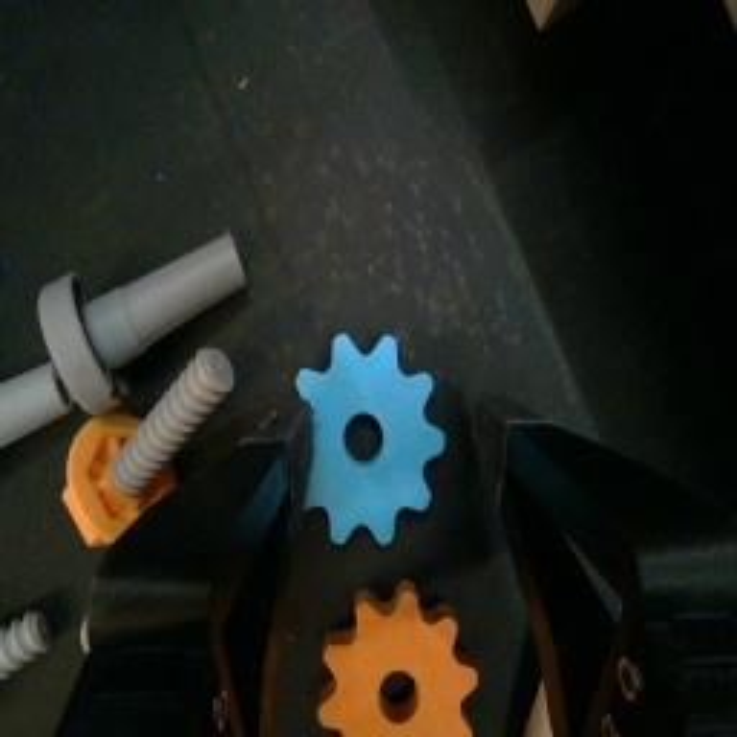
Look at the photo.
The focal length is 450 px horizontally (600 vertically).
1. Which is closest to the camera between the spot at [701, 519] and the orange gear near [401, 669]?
spot at [701, 519]
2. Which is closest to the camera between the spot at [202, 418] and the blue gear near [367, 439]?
spot at [202, 418]
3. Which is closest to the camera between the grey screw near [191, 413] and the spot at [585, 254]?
grey screw near [191, 413]
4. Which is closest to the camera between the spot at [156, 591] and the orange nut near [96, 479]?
spot at [156, 591]
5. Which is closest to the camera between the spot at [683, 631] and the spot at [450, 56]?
spot at [683, 631]
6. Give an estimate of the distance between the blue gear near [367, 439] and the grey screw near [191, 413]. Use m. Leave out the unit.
0.06
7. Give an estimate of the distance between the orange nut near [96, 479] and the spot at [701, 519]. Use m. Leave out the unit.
0.15
